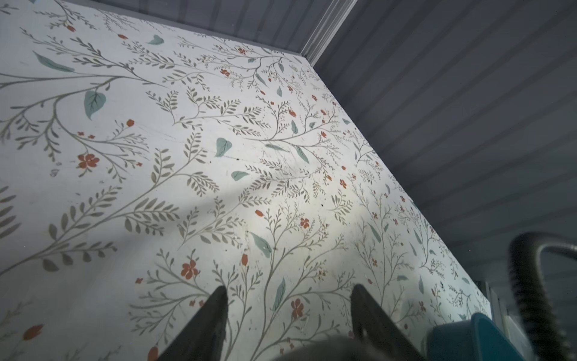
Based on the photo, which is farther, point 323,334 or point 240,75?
point 240,75

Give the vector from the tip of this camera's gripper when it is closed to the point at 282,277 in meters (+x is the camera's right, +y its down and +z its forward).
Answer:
(-0.006, 0.040, 0.110)

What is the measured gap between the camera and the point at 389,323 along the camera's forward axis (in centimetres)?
7.1

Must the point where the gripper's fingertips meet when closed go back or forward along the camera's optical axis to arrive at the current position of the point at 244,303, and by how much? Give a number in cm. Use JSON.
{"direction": "forward", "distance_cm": 8.0}

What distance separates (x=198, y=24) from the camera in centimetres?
36.9

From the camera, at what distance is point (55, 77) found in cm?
17.7

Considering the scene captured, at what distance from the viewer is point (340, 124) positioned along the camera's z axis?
0.469 m

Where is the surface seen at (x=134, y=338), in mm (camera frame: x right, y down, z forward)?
(-98, 94, 128)

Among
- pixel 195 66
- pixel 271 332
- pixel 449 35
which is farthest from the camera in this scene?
pixel 449 35

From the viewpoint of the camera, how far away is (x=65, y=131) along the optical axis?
16.2 centimetres

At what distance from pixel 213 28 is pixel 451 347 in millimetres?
592

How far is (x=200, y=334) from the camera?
6.6cm

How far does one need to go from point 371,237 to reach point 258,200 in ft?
0.649

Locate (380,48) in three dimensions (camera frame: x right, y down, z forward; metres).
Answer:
(0.229, -0.307, 0.505)

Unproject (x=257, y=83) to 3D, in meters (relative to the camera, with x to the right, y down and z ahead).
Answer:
(-0.056, -0.160, 0.357)

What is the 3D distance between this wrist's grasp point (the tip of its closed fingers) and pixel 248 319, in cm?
10.0

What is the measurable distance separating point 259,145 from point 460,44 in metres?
0.467

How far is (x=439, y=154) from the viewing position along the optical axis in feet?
1.589

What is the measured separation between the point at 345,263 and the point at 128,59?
344 millimetres

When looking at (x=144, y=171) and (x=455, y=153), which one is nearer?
(x=144, y=171)

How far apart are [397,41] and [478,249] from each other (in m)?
0.502

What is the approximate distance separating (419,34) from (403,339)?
0.582 metres

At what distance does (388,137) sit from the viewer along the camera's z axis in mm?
547

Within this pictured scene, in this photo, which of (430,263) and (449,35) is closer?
(430,263)

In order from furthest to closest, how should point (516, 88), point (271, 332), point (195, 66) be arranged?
1. point (516, 88)
2. point (195, 66)
3. point (271, 332)

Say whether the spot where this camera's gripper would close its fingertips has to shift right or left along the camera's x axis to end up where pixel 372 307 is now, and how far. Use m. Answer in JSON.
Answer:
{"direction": "right", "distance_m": 0.032}

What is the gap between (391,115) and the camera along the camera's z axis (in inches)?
20.78
